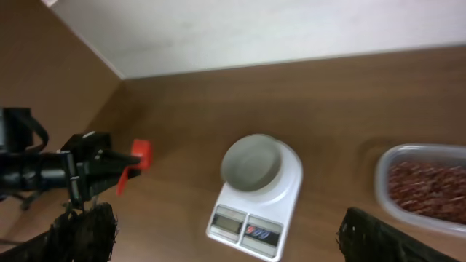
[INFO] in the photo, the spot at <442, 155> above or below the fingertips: Above.
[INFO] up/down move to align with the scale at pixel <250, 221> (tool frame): Down by 27cm.
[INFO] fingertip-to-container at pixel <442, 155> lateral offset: Right by 30cm.
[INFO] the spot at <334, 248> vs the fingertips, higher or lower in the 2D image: Lower.
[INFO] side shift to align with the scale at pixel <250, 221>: Right by 3cm.
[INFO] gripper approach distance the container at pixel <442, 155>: 22cm.
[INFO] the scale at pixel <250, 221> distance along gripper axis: 26cm.
